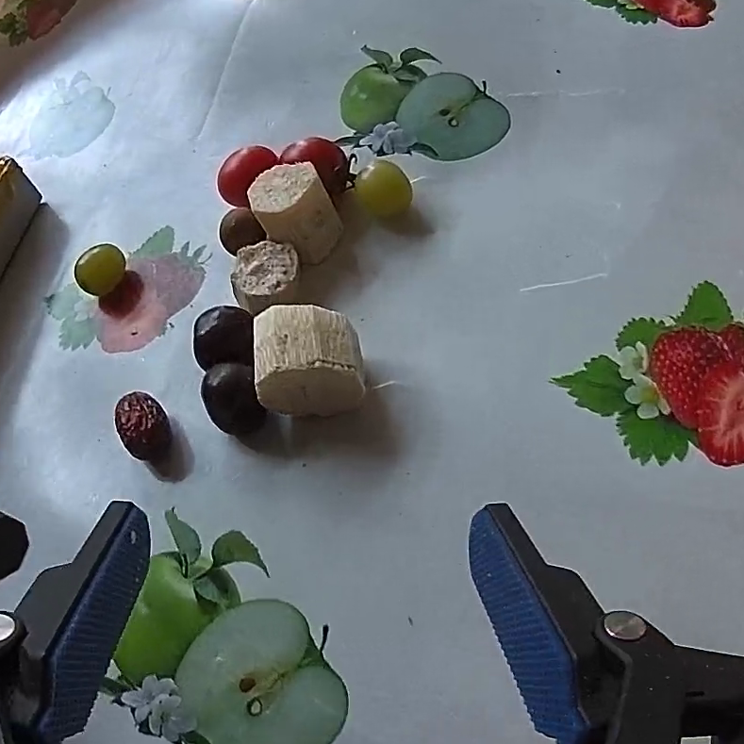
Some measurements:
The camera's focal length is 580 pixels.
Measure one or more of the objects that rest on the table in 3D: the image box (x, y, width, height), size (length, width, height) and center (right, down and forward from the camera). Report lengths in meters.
1. beige cylindrical chunk: [254, 305, 112, 111]; [0.034, 0.029, 0.032]; [-0.019, -0.001, 0.201] m
2. brown round nut: [114, 391, 58, 72]; [0.023, 0.020, 0.015]; [-0.086, 0.024, 0.212] m
3. beige cylindrical chunk: [248, 162, 94, 103]; [0.033, 0.030, 0.032]; [-0.032, -0.067, 0.243] m
4. green grape: [355, 159, 58, 59]; [0.023, 0.020, 0.018]; [0.007, -0.077, 0.248] m

